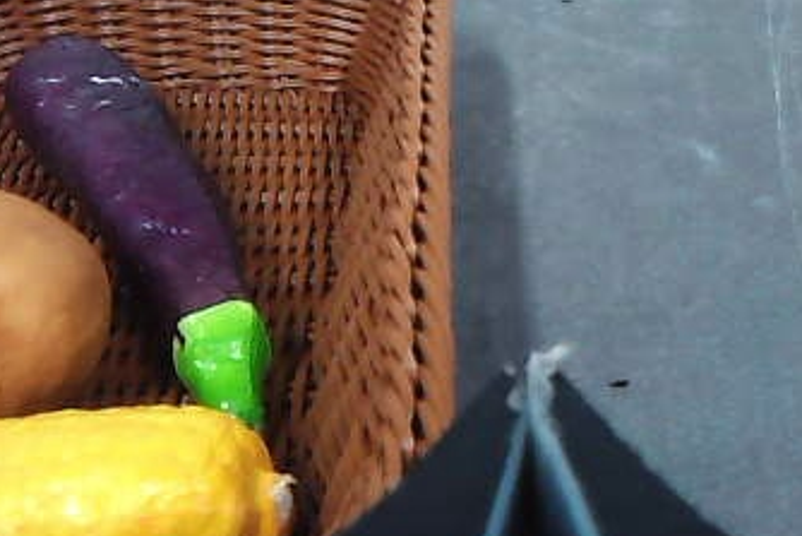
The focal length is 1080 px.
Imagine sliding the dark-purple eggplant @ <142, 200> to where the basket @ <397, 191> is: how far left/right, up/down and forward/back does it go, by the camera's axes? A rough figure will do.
0.07 m to the right, 0.00 m up, 0.03 m back
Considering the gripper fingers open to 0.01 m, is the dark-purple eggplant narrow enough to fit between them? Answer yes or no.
no
